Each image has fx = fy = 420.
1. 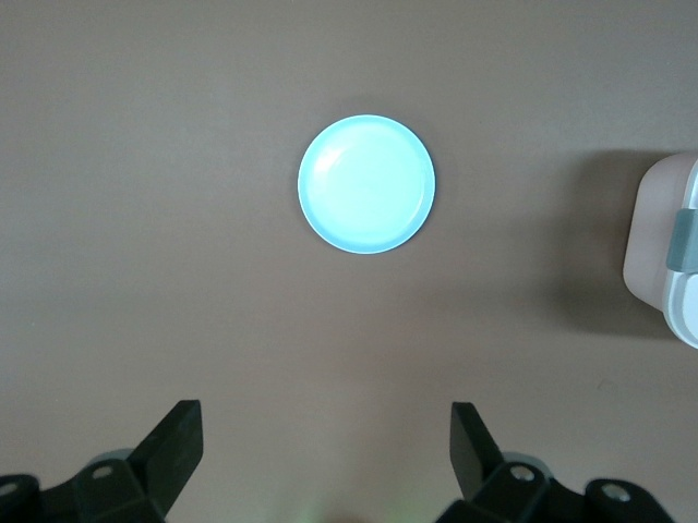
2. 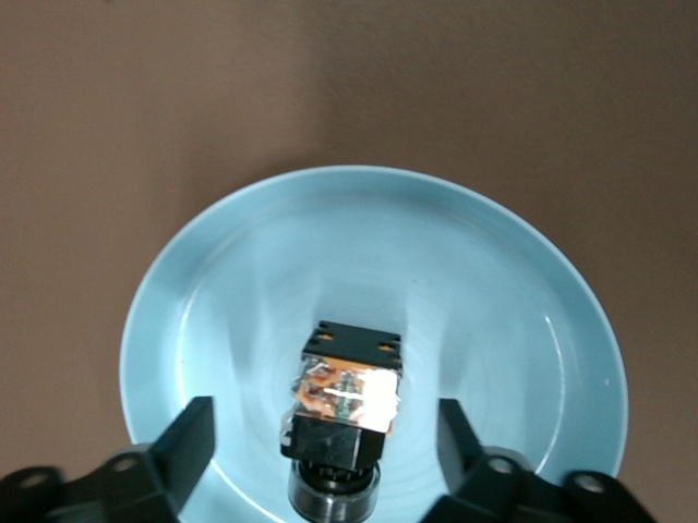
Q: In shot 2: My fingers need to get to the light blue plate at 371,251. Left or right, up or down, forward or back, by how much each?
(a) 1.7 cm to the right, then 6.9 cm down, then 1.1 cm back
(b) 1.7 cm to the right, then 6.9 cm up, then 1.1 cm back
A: b
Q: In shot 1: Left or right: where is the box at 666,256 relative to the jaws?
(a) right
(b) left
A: a
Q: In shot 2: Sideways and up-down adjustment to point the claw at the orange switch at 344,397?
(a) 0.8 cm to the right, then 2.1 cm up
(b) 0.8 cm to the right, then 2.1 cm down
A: a
